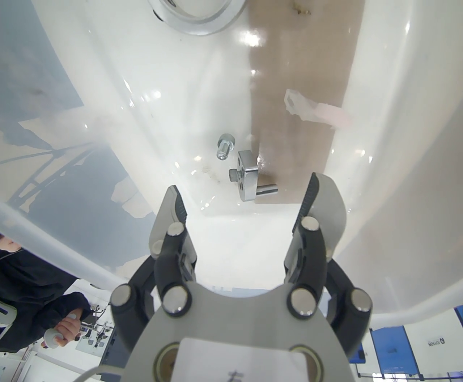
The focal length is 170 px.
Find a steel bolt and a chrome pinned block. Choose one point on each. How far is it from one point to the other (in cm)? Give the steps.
Steel bolt: at (224, 144), depth ≈ 12.6 cm
Chrome pinned block: at (247, 179), depth ≈ 13.4 cm
Difference in the image plane ≈ 3.0 cm
Depth difference = 13.4 - 12.6 = 0.8 cm
Distance = √(difference in the image plane² + depth difference²) = √(3.0² + 0.8²) = 3.1 cm
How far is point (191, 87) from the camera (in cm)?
10.9
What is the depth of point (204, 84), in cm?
10.8
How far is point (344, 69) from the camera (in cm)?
9.7
